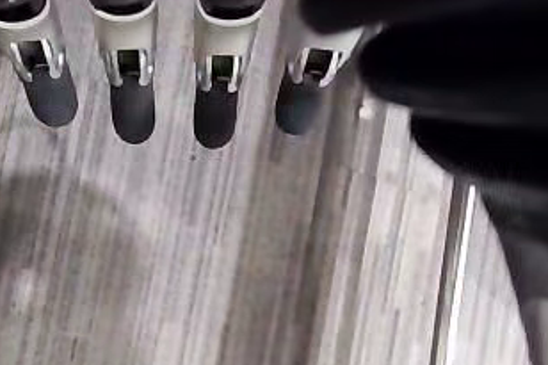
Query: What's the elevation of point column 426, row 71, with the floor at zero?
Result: Point column 426, row 71 is 582 mm above the floor.
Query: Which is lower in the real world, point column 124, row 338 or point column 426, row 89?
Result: The one that's lower is point column 124, row 338.
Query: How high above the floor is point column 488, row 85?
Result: Point column 488, row 85 is 589 mm above the floor.
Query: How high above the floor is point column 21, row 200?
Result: Point column 21, row 200 is 0 mm above the floor.
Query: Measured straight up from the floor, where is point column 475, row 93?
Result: Point column 475, row 93 is 588 mm above the floor.
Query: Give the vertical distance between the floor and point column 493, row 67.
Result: Measured up from the floor, point column 493, row 67 is at 590 mm.
